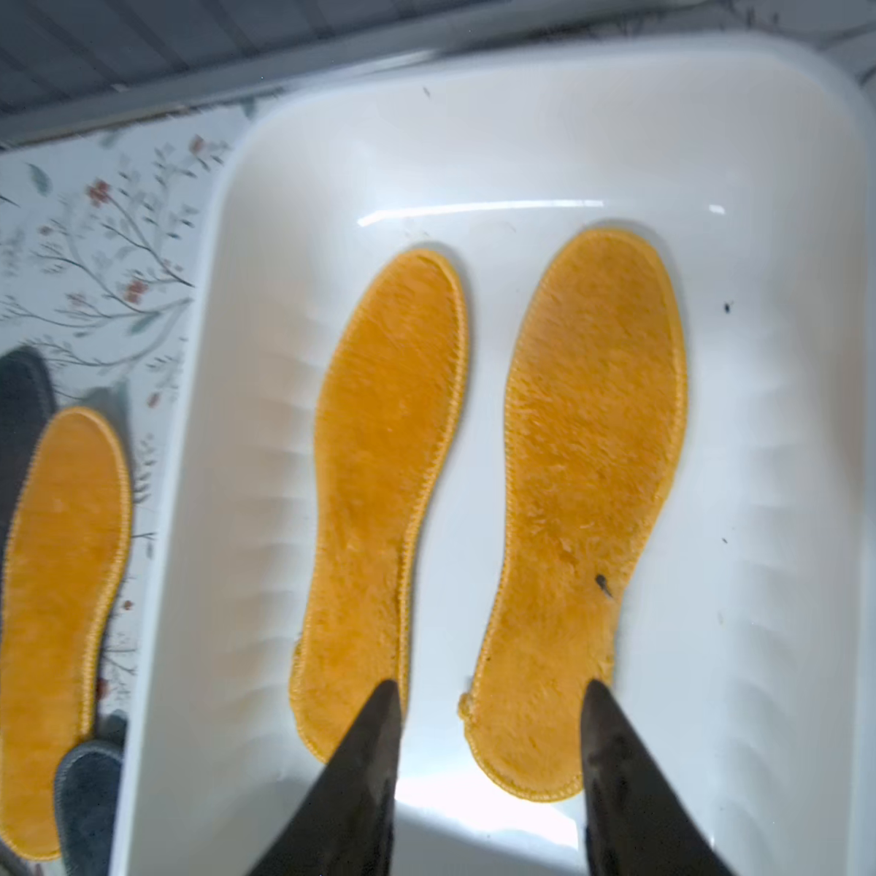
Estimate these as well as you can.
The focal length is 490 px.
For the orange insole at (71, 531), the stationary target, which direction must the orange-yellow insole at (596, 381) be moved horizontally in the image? left
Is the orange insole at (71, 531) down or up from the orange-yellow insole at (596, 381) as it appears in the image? down
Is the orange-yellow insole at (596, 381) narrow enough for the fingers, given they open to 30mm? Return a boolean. False
